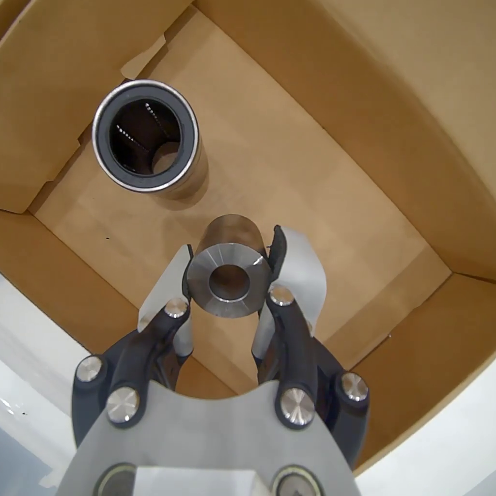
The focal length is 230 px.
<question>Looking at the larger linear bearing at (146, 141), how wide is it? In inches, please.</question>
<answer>The real-world width of the larger linear bearing at (146, 141) is close to 2.0 in.</answer>
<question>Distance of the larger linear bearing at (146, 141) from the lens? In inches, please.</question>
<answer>The distance between the lens and the larger linear bearing at (146, 141) is 5.7 in.</answer>
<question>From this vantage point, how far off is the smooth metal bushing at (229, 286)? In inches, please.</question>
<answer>Looking through the camera, the smooth metal bushing at (229, 286) is about 4.1 in away.</answer>
